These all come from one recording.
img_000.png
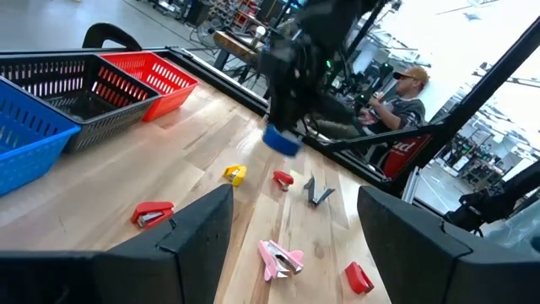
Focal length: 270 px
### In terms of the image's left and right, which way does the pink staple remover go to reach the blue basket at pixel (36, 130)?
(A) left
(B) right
A

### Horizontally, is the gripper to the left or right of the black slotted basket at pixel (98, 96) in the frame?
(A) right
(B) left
A

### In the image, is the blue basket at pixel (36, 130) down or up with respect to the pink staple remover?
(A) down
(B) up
B

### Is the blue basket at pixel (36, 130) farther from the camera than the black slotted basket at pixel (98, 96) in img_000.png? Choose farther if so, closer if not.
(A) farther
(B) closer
B

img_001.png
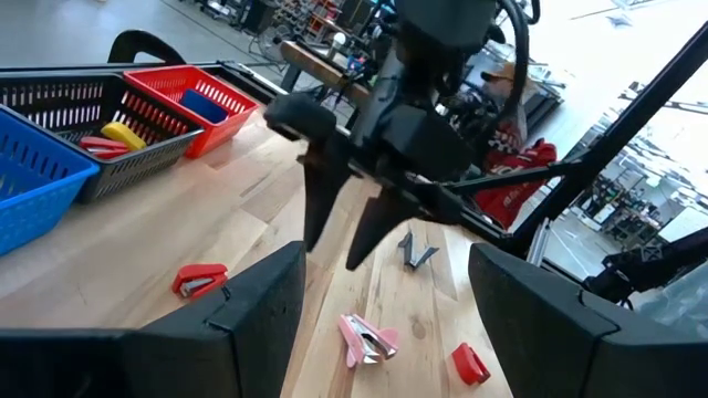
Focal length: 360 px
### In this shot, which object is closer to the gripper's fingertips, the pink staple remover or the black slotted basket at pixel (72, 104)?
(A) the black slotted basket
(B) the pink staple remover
B

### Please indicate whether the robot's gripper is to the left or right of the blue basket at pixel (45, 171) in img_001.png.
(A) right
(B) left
A

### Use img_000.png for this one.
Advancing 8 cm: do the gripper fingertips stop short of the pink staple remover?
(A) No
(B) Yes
B

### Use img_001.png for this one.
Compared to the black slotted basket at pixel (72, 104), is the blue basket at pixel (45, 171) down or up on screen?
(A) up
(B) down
B

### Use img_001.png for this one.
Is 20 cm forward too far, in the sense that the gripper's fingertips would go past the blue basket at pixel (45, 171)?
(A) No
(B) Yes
B

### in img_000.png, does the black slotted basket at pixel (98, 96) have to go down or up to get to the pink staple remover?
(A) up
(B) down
B

